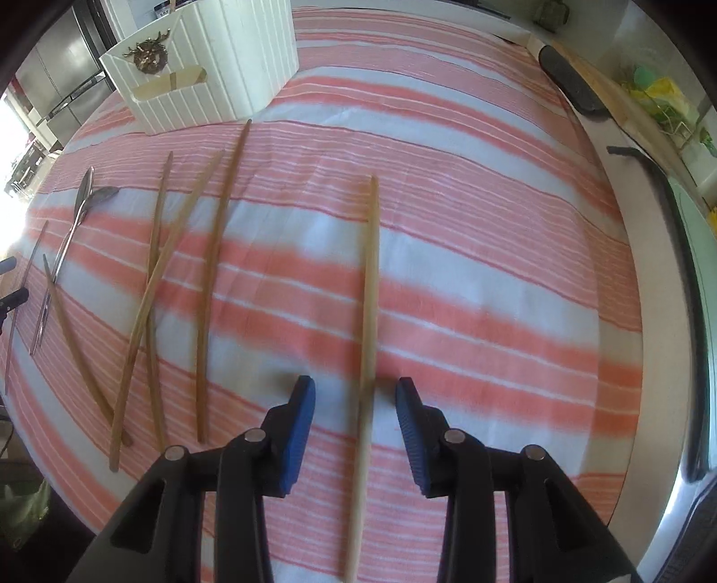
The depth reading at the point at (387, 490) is 0.110 m.
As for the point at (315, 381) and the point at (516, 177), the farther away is the point at (516, 177).
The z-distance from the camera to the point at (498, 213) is 0.151 m.
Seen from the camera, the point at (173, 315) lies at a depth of 0.135 m.
